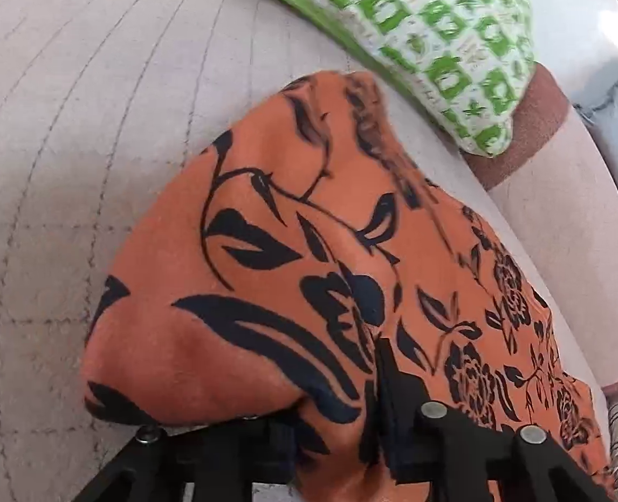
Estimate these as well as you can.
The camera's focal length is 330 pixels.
Work out whether point (x=284, y=139) or point (x=308, y=423) is the more distant one. Reply in plain English.
Of point (x=284, y=139) and point (x=308, y=423), the more remote from the camera is point (x=284, y=139).
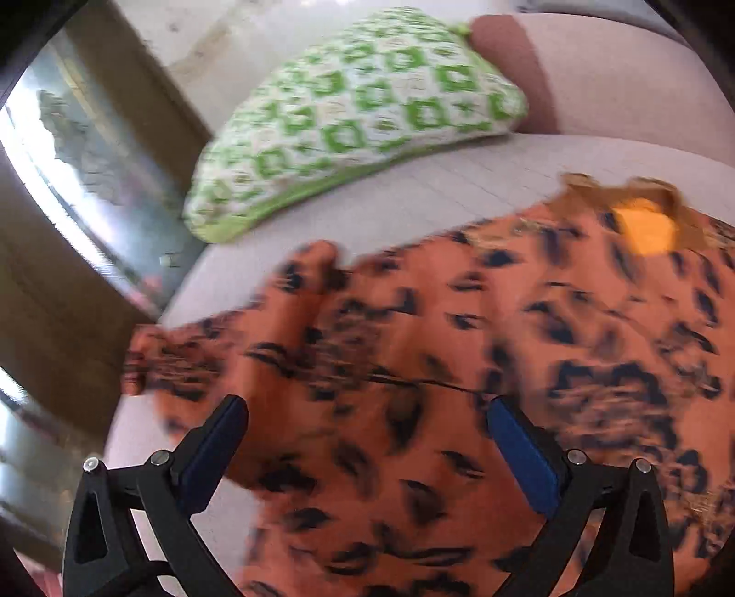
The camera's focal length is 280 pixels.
Work out whether point (x=361, y=168) or point (x=530, y=436) is the more distant one. Reply in plain English.
Of point (x=361, y=168) and point (x=530, y=436), the more remote from the camera is point (x=361, y=168).
